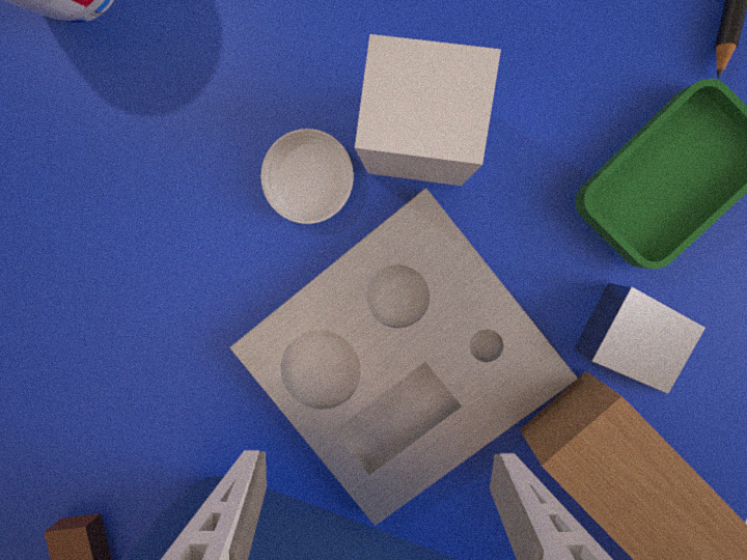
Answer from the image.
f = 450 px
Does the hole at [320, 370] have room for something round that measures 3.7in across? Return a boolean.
false
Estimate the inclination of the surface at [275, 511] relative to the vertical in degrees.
about 0°
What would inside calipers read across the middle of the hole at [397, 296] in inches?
about 1.4in
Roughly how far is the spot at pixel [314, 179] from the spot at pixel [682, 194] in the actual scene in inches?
about 8.0in
